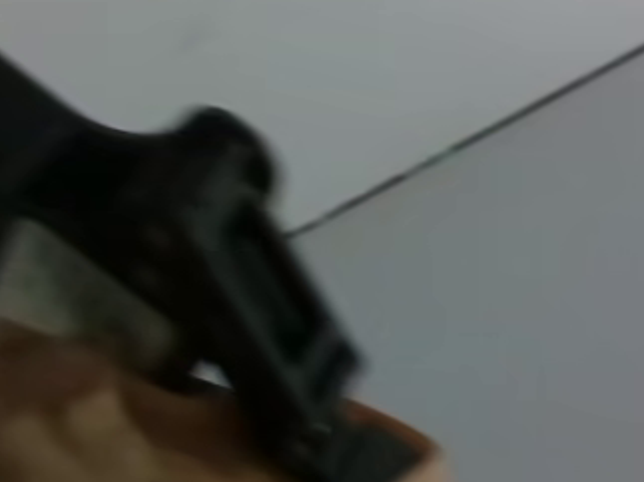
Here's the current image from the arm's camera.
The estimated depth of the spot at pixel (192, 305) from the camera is 14.4cm.
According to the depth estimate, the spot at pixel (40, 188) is 14.9cm from the camera.
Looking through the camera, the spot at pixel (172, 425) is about 14.8cm away.
